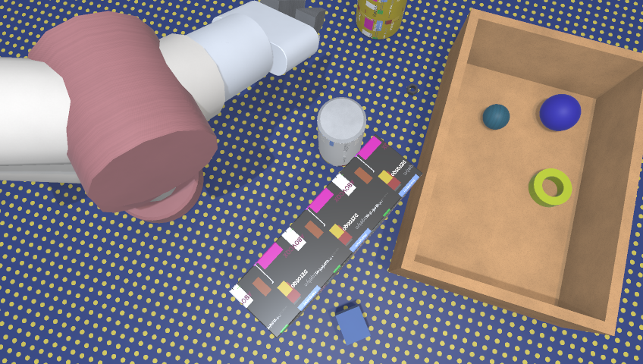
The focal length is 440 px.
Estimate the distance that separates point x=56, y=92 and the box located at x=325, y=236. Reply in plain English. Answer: Approximately 22.7 cm.
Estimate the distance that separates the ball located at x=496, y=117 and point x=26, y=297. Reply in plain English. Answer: Approximately 75.5 cm.
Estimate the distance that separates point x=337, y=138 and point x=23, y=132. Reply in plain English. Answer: Approximately 36.2 cm.
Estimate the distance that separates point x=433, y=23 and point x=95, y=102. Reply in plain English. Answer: Approximately 61.6 cm.
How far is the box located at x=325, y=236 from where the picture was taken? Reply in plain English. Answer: The box located at x=325, y=236 sits about 38.2 cm away.
